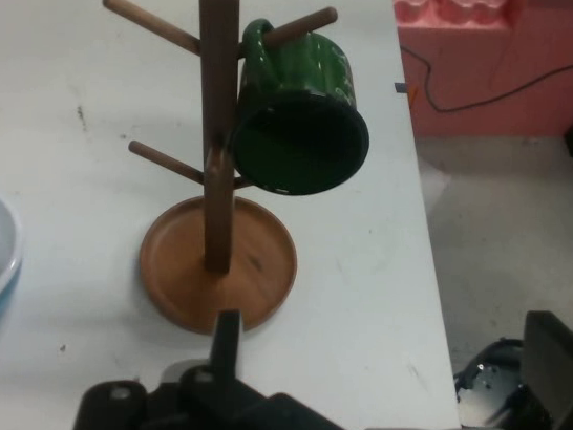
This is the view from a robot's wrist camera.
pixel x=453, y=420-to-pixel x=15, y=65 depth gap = 20 cm
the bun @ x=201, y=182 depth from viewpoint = Bun not found
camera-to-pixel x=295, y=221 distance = 65 cm
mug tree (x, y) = x=219, y=166
